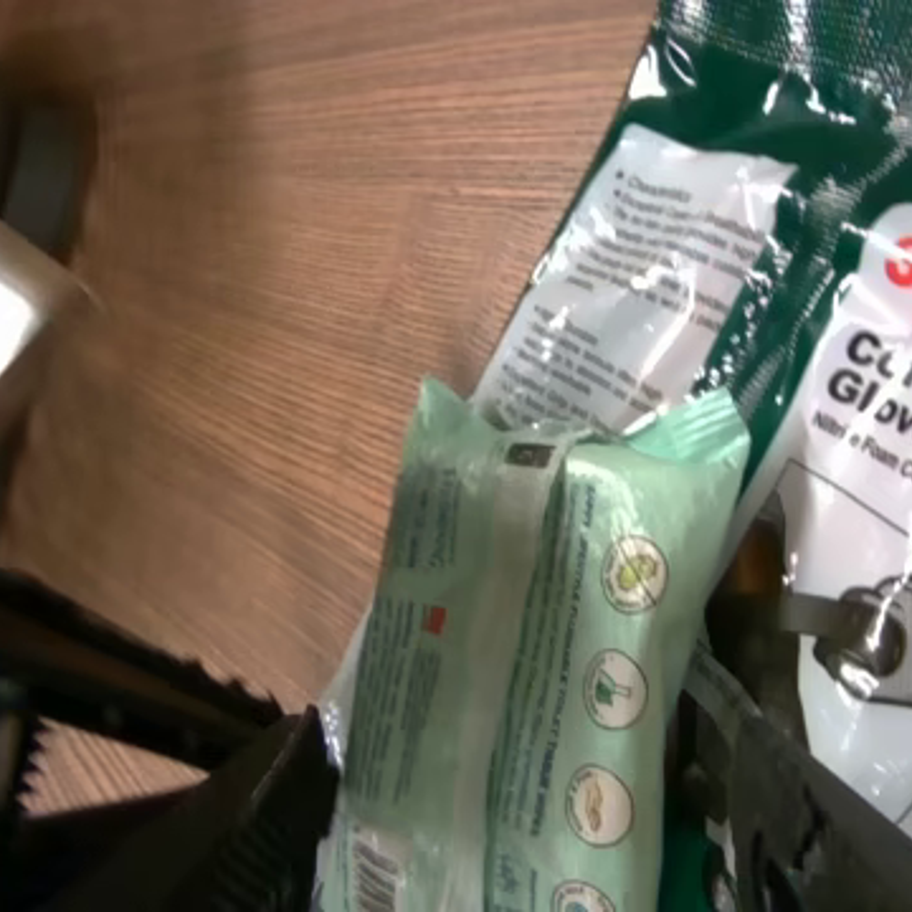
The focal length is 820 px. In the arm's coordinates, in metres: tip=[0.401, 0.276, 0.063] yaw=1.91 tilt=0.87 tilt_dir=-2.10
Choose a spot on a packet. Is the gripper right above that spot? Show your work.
Packet: at (520, 654)
Where the gripper would land: (688, 721)
Gap right in the picture ~ -0.029 m
Gap up in the picture ~ 0.009 m
Picture right, in the arm's axes = (cos(yaw), sin(yaw)) = (cos(1.91), sin(1.91)) = (-0.333, 0.943)
Picture up, in the arm's axes = (-sin(yaw), cos(yaw)) = (-0.943, -0.333)
Move = gap right * picture right + gap up * picture up = -0.029 * (-0.333, 0.943) + 0.009 * (-0.943, -0.333) = (0.001, -0.030) m
New position = tip + move = (0.401, 0.276) + (0.001, -0.030) = (0.402, 0.246) m
Length of the move = sqrt(0.001**2 + (-0.030)**2) = 0.030 m
Lined up (within 0.02 m)? 0.030 >= 0.02, so no
